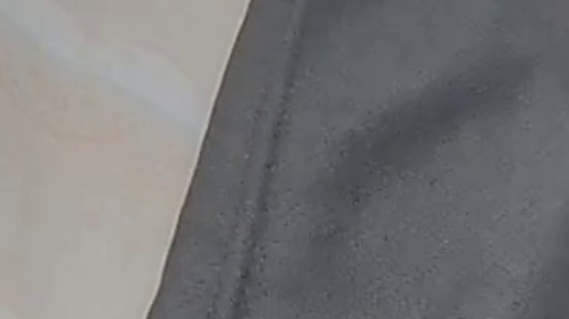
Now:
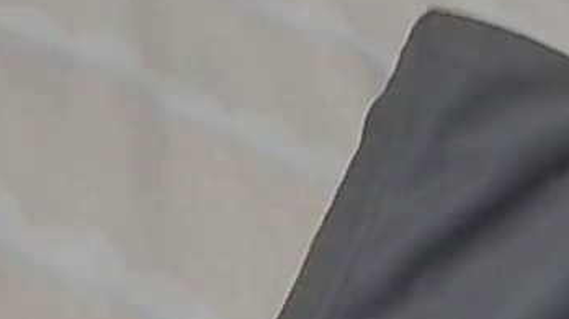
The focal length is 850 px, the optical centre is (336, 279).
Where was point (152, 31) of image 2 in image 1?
out of view
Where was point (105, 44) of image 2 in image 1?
out of view
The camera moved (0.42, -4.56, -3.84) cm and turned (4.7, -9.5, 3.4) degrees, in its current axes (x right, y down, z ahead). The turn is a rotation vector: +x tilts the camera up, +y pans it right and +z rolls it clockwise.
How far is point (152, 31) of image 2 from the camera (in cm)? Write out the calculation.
In image 1: out of view, so can't triangulate
Depth ≈ 28.4 cm
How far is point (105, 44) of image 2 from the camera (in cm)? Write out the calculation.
In image 1: out of view, so can't triangulate
Depth ≈ 27.1 cm
